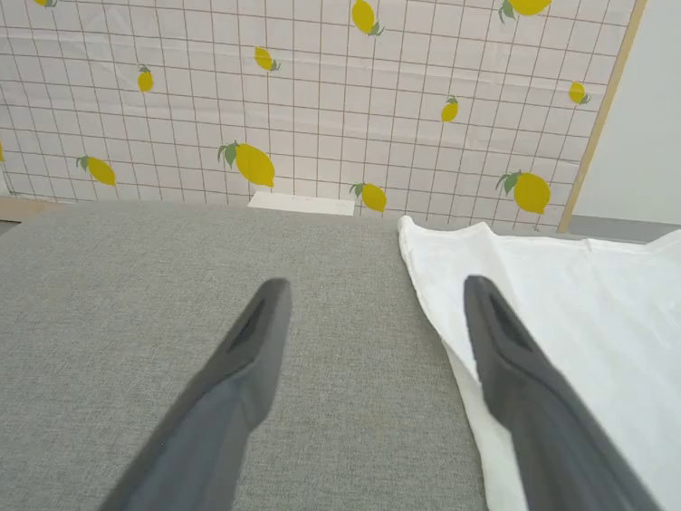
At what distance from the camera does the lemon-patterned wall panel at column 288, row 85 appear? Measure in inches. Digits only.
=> 33.8
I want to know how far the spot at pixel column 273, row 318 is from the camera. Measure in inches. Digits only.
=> 3.9
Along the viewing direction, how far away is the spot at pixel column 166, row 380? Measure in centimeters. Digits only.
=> 26.2
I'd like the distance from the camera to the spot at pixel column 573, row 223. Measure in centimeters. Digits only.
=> 112.6
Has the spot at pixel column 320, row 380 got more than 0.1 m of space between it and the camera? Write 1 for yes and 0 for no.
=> 1
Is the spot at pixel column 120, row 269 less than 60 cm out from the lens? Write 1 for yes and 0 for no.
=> 1
